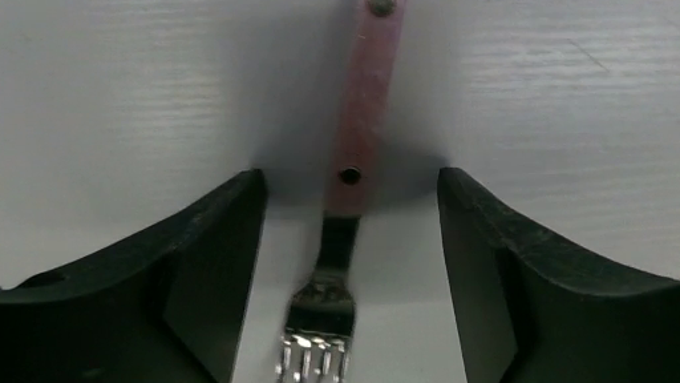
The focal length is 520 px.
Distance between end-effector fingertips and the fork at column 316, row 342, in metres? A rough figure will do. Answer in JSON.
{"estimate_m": 0.07}
